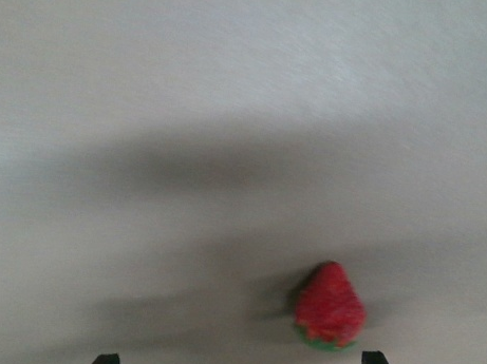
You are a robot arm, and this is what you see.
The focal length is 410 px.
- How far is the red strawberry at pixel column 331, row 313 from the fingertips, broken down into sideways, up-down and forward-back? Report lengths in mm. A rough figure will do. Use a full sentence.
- In the end effector's own frame, reaching the red strawberry at pixel column 331, row 313 takes a move of 37 mm to the right, 14 mm up and 12 mm forward.
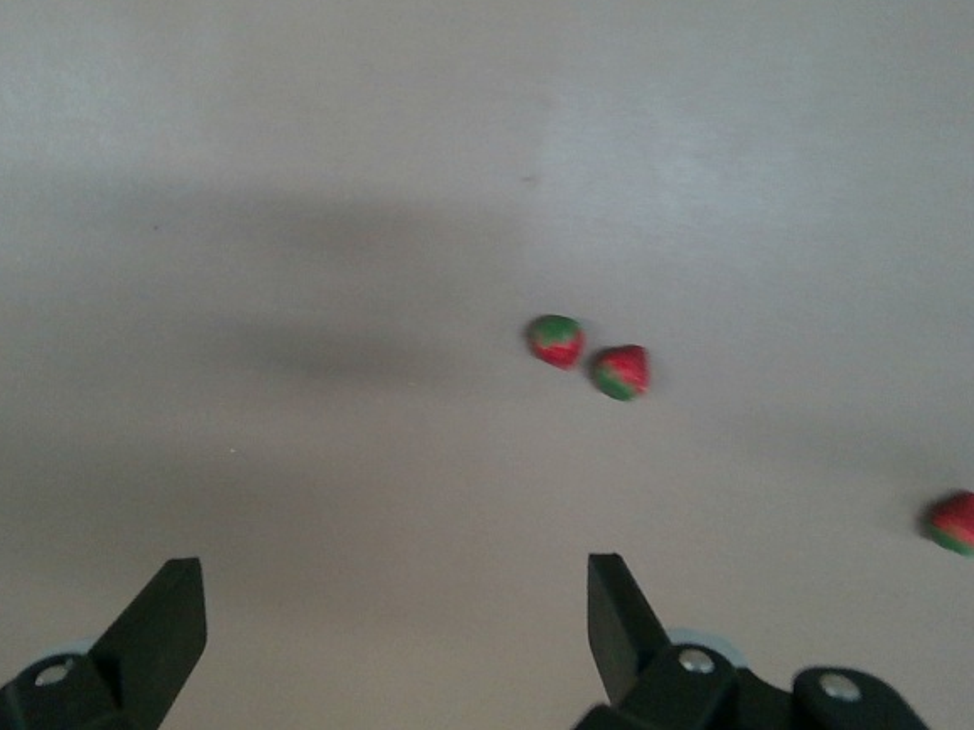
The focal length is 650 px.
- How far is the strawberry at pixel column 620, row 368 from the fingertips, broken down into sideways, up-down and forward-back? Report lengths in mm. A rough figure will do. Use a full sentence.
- In the end effector's own frame, reaching the strawberry at pixel column 620, row 368 takes a move of 126 mm to the right, 7 mm up and 242 mm forward.
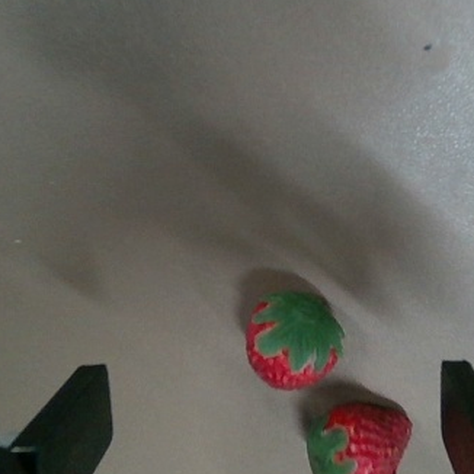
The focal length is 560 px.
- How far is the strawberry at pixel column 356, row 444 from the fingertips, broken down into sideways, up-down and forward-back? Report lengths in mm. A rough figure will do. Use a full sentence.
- In the end effector's own frame, reaching the strawberry at pixel column 356, row 444 takes a move of 25 mm to the right, 31 mm down and 14 mm forward.
